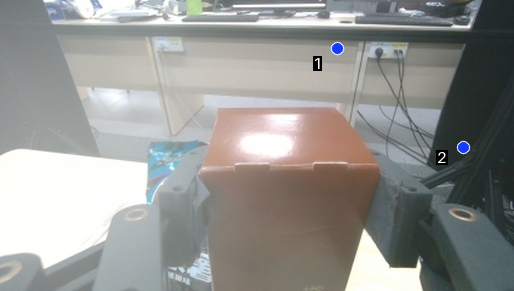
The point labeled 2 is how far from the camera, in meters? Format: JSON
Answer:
{"result_m": 1.12}
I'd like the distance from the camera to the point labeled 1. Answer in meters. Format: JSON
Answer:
{"result_m": 1.37}
